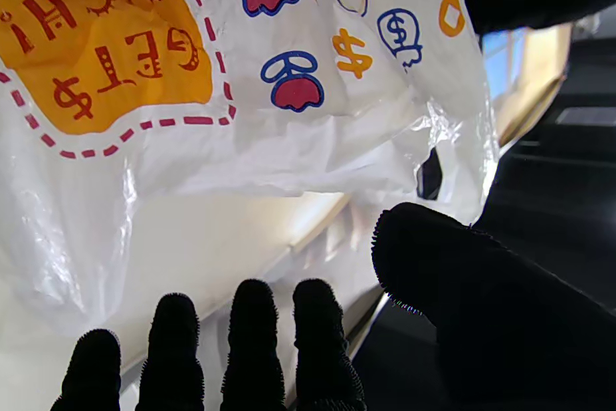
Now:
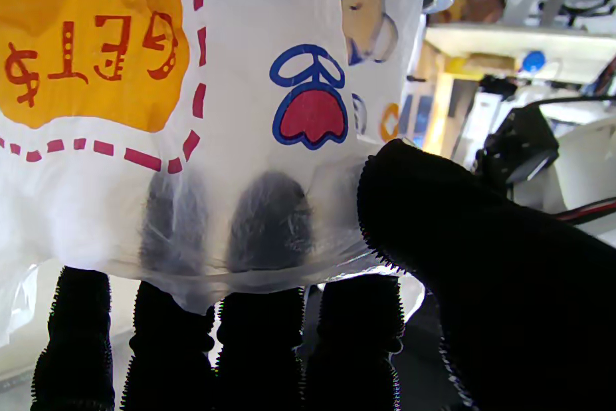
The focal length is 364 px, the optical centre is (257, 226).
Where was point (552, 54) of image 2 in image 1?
out of view
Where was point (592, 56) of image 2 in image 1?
out of view
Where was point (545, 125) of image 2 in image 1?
out of view
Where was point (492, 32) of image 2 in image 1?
out of view
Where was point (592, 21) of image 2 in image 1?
out of view
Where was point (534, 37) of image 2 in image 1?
out of view
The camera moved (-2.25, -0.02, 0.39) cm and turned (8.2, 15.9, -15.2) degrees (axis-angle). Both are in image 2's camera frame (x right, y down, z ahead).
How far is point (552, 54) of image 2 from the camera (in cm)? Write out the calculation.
Same point in image 1: out of view, so can't triangulate
Depth by eye ≈ 160.8 cm
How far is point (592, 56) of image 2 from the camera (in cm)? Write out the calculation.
Same point in image 1: out of view, so can't triangulate
Depth by eye ≈ 151.1 cm
